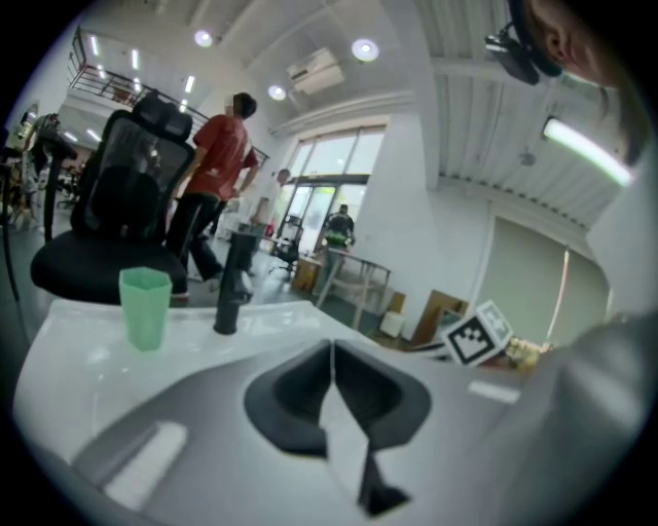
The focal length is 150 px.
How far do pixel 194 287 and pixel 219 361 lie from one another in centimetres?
146.5

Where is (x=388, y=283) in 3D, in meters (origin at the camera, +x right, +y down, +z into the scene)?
(0.977, 0.332, 2.537)

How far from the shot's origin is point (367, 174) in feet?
10.712

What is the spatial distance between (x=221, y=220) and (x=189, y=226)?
5.160m

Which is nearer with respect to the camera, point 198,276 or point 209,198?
point 209,198

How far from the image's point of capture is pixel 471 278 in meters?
1.881

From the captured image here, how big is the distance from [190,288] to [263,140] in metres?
6.216

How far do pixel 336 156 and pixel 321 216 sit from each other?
6.073 ft

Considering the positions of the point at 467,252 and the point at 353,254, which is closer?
the point at 467,252

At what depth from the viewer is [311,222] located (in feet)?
13.056

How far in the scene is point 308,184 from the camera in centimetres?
417.6

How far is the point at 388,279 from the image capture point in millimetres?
2296

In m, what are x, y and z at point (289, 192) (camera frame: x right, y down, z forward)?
(-1.322, -2.281, 4.625)

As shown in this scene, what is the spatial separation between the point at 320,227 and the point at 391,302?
2.419m

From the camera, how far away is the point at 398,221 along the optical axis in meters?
2.556

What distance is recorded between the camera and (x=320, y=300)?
1.669 meters

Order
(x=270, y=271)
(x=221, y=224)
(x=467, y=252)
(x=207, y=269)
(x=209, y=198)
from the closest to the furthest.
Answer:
(x=209, y=198) → (x=207, y=269) → (x=467, y=252) → (x=270, y=271) → (x=221, y=224)

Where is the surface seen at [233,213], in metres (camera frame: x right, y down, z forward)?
(-3.395, -1.775, 4.788)

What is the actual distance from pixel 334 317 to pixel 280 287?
3.029 ft

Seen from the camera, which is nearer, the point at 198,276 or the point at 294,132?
the point at 198,276

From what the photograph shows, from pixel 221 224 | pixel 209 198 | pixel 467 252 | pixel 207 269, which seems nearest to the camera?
pixel 209 198

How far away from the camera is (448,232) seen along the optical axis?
2121 millimetres

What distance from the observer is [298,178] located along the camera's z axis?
442.1 centimetres
